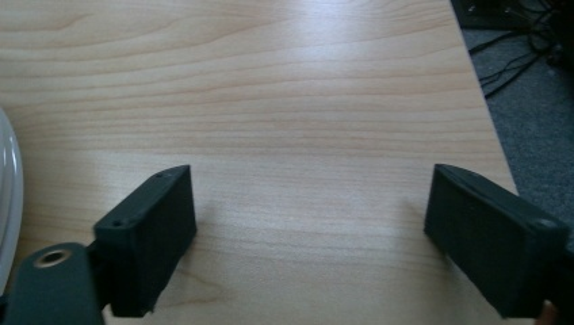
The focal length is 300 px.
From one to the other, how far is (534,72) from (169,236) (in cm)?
136.3

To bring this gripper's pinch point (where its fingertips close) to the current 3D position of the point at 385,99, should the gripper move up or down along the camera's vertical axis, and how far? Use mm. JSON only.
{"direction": "up", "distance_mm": 34}

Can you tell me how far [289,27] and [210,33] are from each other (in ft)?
0.134

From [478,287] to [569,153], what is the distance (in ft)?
3.740

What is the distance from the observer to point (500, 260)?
0.063 meters

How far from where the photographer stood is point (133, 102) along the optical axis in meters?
0.131

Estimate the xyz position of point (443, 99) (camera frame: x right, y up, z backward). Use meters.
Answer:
(0.069, 0.028, -0.129)

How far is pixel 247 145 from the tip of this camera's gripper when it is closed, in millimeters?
29

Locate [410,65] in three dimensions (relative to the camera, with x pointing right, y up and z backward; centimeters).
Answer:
(5.9, 4.6, -13.9)

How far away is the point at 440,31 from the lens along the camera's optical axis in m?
0.151

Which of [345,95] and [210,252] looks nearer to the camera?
[210,252]

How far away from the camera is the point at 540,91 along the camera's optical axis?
994 millimetres

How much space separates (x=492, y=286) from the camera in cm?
6.5

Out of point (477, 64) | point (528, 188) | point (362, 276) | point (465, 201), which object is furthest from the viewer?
point (477, 64)

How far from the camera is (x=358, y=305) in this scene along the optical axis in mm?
91

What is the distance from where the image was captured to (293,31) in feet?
0.498

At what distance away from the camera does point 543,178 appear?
84.3 centimetres

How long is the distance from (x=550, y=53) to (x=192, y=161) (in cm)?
144.9

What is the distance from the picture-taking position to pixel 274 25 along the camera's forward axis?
155 mm

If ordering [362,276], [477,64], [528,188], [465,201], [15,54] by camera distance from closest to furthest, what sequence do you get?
[465,201] < [362,276] < [15,54] < [528,188] < [477,64]

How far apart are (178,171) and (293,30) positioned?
10.5cm

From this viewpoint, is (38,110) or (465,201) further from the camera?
(38,110)

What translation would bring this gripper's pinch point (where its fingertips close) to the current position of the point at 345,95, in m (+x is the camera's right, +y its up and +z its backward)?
(0.018, 0.036, -0.019)

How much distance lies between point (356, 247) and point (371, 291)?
0.047 ft

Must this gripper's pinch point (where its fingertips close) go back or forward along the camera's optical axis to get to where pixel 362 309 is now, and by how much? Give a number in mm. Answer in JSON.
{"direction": "back", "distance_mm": 22}

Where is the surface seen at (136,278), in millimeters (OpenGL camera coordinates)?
(-32, -24, -62)

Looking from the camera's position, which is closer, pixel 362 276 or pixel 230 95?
pixel 362 276
